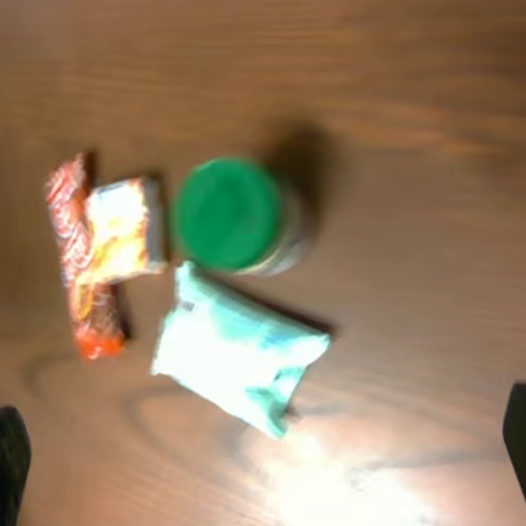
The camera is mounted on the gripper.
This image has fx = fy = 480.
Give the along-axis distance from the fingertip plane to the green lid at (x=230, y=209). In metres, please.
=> 0.184 m
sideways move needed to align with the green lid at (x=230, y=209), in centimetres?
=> left: 1.4 cm
